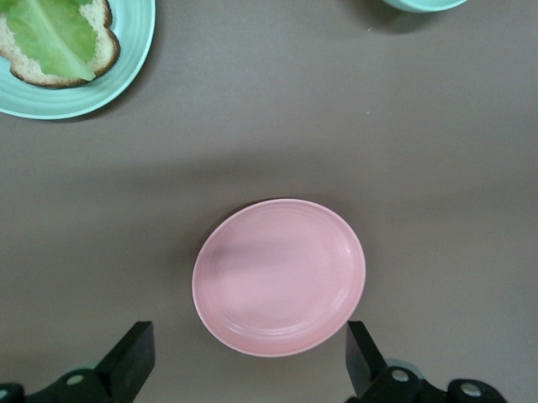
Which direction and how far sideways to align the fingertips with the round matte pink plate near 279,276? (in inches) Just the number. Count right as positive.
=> 0.8
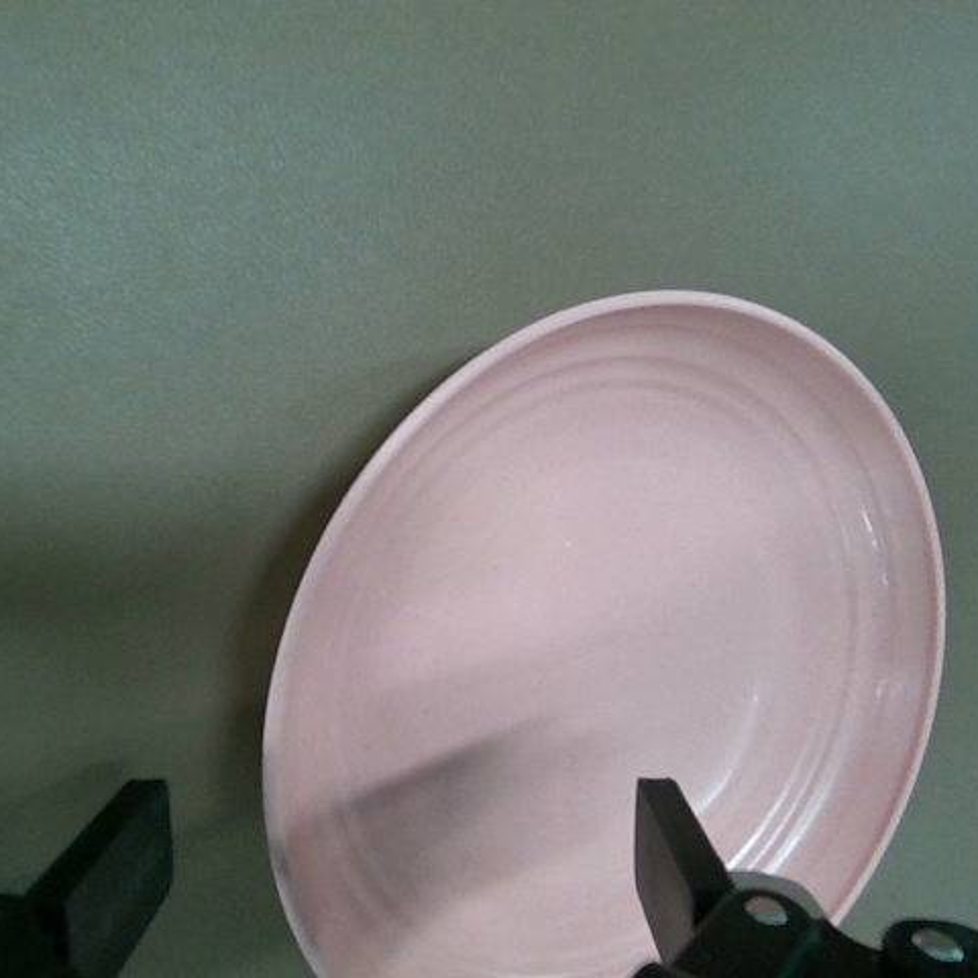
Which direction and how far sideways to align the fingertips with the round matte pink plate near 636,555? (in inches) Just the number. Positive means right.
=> 2.3
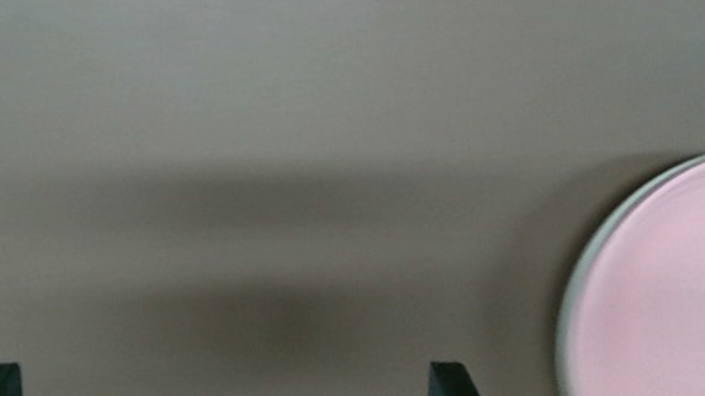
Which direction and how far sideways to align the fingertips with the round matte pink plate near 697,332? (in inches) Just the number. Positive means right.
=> 9.5
